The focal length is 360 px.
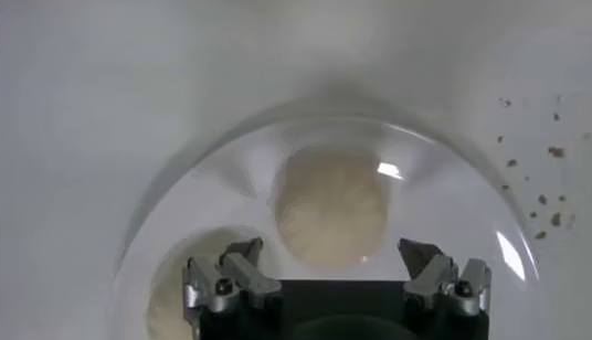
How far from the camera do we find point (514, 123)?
0.947ft

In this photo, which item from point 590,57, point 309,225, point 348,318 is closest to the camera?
point 348,318

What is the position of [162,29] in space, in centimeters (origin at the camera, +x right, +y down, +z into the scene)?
(-10.3, -10.9, 28.2)

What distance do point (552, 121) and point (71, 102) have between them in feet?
1.26

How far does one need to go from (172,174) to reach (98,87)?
0.285 feet

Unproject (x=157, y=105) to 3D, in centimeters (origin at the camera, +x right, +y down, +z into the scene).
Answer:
(-10.6, -5.0, 28.1)

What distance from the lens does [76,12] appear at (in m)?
0.28

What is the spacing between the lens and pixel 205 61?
28.2cm

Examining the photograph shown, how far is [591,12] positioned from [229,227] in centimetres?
34.9

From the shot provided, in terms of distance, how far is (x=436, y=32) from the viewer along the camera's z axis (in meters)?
0.29

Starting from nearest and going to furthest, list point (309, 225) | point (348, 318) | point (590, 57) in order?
point (348, 318), point (309, 225), point (590, 57)

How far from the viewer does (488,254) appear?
0.906 ft

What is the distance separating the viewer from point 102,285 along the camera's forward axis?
27.7cm

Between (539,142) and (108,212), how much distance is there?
0.35 metres

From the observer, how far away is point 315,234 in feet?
0.87

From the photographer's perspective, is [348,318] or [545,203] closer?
[348,318]

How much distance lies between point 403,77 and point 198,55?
0.537 ft

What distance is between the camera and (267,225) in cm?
27.5

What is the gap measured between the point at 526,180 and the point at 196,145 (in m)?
0.27

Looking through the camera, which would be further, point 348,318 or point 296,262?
point 296,262

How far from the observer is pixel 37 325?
275 millimetres

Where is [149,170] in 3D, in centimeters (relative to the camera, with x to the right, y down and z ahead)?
(-11.1, 0.0, 28.0)
